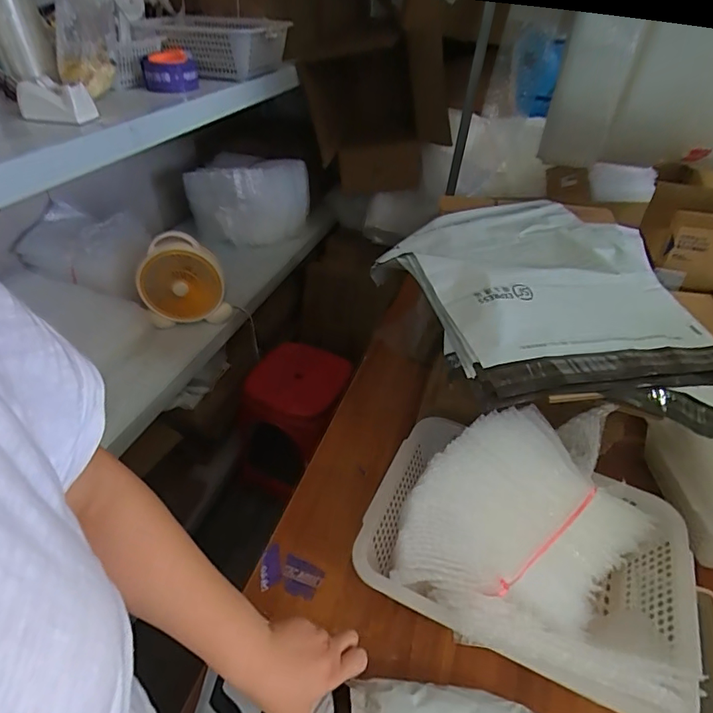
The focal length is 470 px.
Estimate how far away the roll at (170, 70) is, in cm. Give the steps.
Opposite edges: (142, 70), (198, 70)
True size ≈ 12.8 cm
Apparent size = 198 - 142 = 56 px
Distance = focal length * true size / apparent size = 470 * 12.8 / 56 = 107.4 cm
